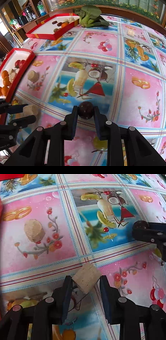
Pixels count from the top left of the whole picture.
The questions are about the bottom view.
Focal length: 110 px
In camera coordinates, the pale tan cut chunk at (86, 278) has a depth of 4 in.
In camera coordinates, the counter at (109, 176) has a depth of 9 in.
In camera coordinates, the spot at (95, 278) has a depth of 4 in.
In camera coordinates, the spot at (7, 222) has a depth of 6 in.
In camera coordinates, the similar tan chunk at (35, 230) has a depth of 5 in.
In camera coordinates, the spot at (29, 267) has a depth of 5 in.
